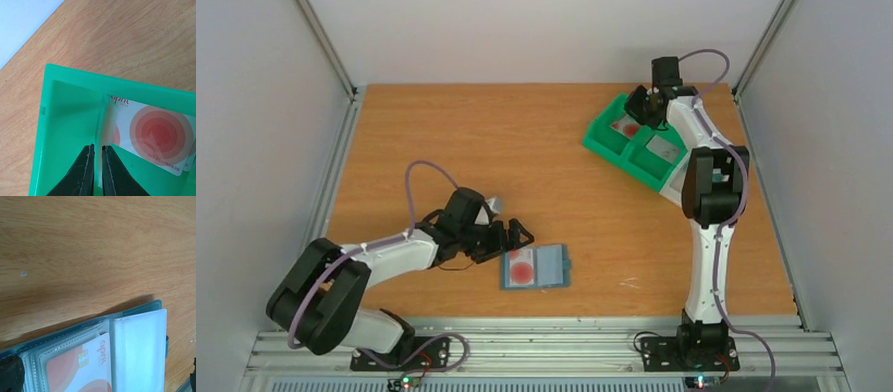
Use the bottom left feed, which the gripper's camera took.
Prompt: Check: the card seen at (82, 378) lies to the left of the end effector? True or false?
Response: True

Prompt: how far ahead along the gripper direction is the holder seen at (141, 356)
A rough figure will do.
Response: Approx. 6 centimetres.

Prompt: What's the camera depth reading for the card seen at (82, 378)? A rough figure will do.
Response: Looks like 12 centimetres.

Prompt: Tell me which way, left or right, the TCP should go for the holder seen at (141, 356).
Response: Right, judging by the image.

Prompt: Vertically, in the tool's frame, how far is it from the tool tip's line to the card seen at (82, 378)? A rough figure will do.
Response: Move 3 centimetres down.

